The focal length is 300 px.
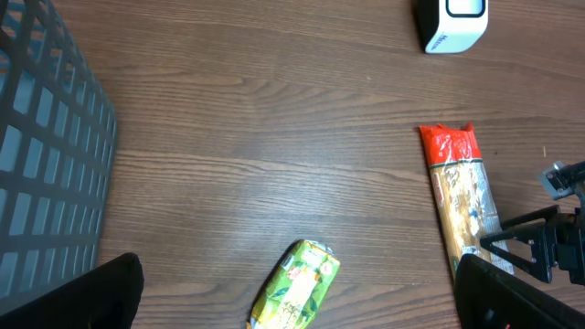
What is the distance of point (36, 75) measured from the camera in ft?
0.655

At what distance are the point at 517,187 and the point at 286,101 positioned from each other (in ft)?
1.306

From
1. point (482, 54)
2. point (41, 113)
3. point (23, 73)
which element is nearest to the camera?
point (23, 73)

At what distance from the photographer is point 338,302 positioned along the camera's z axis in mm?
388

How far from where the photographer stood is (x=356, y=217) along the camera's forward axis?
417 millimetres

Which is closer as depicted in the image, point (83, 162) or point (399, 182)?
point (83, 162)

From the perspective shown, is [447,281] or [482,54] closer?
[447,281]

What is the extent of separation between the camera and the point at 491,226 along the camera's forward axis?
0.420m

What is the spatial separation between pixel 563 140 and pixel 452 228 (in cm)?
30.1

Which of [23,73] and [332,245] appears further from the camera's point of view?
[332,245]

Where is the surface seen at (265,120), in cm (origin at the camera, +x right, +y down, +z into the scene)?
(-4.0, -6.4, 42.5)

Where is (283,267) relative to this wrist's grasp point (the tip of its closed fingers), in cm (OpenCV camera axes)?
(-1.1, 9.0, 26.4)

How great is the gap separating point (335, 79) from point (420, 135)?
0.162 metres

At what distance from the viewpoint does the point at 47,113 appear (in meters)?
0.215

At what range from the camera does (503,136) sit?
0.495m

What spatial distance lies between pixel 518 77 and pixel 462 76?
0.119 meters

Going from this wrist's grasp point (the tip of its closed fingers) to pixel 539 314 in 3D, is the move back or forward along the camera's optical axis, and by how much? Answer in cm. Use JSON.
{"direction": "back", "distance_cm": 3.5}

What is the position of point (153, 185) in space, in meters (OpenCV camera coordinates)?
(-0.180, 0.025, 0.379)

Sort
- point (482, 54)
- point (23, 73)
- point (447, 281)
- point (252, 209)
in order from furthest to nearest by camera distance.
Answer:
point (482, 54)
point (447, 281)
point (252, 209)
point (23, 73)

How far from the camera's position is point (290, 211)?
40.2cm

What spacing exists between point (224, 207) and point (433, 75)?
402mm

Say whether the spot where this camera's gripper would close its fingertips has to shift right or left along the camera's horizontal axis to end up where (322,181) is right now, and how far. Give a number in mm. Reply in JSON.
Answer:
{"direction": "right", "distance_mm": 41}

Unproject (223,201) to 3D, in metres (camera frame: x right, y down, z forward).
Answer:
(-0.092, 0.047, 0.390)

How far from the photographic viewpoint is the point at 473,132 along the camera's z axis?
1.593 ft

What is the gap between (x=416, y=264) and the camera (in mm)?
417

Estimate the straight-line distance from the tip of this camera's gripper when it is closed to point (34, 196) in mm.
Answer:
213

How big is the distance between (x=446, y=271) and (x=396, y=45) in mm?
366
